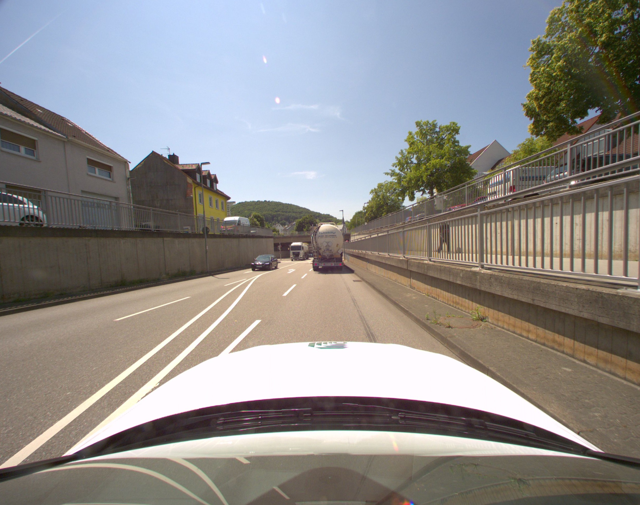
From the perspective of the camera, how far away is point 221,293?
9.38 metres

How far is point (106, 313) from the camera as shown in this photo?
21.0 feet

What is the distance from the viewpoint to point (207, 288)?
36.0 ft

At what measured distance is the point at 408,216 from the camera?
19.4 metres

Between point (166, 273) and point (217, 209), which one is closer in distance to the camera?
point (166, 273)

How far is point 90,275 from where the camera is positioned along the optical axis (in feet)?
31.7

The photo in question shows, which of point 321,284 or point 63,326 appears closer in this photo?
point 63,326

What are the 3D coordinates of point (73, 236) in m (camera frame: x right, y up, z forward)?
(-9.47, 0.54, 9.02)

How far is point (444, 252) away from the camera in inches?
246

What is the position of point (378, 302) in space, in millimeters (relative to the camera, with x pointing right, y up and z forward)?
(1608, -1537, 7179)

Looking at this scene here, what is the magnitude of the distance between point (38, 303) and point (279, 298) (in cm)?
736

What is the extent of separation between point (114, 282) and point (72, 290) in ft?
5.95

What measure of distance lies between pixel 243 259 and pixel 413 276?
22579mm

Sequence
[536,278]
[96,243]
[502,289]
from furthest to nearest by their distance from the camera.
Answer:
[96,243] > [502,289] > [536,278]

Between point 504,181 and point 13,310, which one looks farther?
point 504,181

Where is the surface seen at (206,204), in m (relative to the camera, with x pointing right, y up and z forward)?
(-17.63, 6.87, 35.61)

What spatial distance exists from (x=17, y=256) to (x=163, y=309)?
526 centimetres

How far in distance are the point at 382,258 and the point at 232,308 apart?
8323mm

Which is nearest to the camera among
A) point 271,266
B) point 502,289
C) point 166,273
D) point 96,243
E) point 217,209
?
point 502,289

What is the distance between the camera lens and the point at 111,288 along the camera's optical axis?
34.2ft

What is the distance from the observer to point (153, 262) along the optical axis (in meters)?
13.2

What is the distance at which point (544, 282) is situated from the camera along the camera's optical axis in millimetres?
3179

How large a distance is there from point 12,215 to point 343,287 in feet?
39.4
